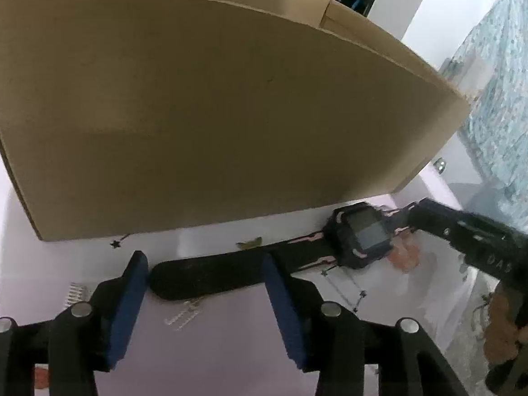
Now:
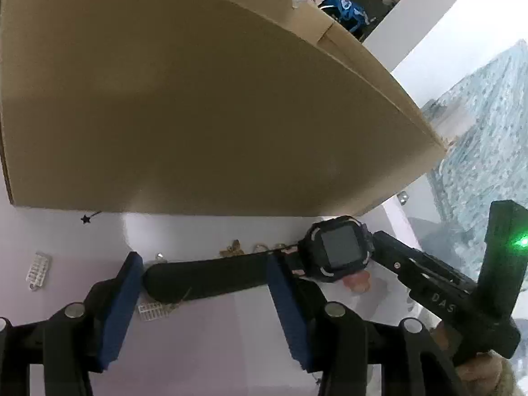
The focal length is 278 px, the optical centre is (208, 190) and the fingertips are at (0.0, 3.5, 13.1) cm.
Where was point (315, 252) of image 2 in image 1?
[344, 235]
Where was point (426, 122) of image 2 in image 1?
[447, 82]
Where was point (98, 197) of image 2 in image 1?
[122, 221]
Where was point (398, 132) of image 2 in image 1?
[418, 96]
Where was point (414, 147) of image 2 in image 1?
[436, 108]
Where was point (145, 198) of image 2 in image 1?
[170, 213]
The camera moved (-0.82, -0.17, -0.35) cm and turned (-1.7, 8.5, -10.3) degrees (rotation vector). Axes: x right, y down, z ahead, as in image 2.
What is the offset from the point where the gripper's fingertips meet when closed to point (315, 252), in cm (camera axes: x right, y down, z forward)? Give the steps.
Match in image 1: (344, 235)
Lens distortion: too large to triangulate
Depth ≈ 16.1 cm
Right of the camera ≈ 6.6 cm
Down from the camera ≈ 3.9 cm
From the fingertips = (right, down, depth) - fingertips = (6.6, 3.9, 16.1) - (0.0, 3.5, 13.1) = (6.6, 0.4, 3.0) cm
Is that point where the fingertips would close? no
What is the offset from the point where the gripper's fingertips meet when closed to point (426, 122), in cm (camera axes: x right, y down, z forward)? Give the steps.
Match in image 1: (447, 82)
Lens distortion: too large to triangulate
Depth ≈ 19.3 cm
Right of the camera ≈ 20.2 cm
Down from the camera ≈ -6.2 cm
From the fingertips = (right, down, depth) - fingertips = (20.2, -6.2, 19.3) - (0.0, 3.5, 13.1) = (20.2, -9.7, 6.2) cm
Is that point where the fingertips would close? no
